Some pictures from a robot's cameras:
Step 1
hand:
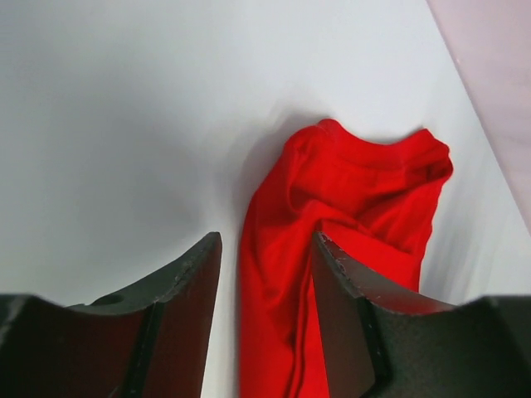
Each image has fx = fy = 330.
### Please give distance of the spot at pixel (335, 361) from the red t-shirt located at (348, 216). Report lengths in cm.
12.3 centimetres

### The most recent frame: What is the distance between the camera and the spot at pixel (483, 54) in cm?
28.4 centimetres

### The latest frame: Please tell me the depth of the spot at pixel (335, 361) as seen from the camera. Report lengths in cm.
9.8 centimetres

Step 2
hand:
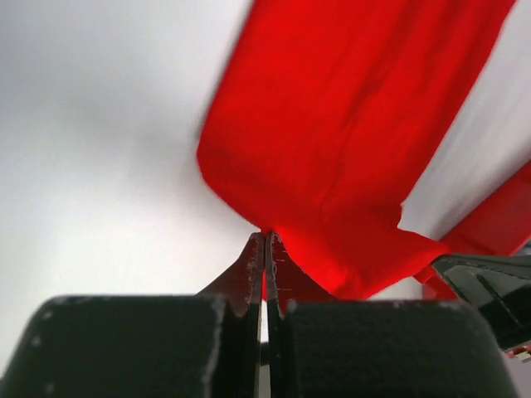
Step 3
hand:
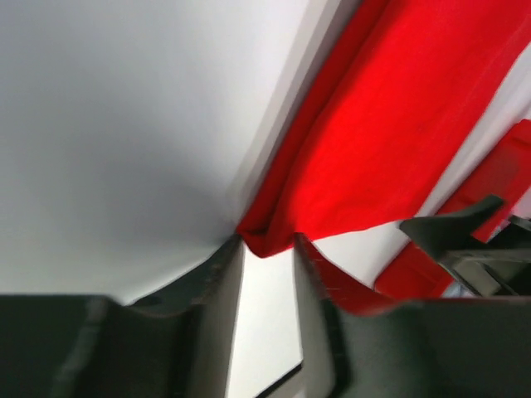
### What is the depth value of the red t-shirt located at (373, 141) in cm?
16.4 centimetres

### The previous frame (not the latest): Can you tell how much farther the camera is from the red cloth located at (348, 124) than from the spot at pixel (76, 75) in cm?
9.6 centimetres

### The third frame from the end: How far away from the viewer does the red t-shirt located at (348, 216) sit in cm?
21.0 centimetres

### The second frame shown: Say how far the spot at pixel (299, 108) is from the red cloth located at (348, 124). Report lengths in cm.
4.9 centimetres

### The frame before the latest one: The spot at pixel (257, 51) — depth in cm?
18.0 centimetres

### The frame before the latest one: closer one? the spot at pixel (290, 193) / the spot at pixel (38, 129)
the spot at pixel (38, 129)

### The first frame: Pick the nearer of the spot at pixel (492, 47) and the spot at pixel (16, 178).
the spot at pixel (16, 178)

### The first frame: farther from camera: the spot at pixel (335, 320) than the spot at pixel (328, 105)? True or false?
false

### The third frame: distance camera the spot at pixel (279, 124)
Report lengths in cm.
12.4 centimetres

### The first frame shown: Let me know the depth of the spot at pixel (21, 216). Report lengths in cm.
11.5 centimetres

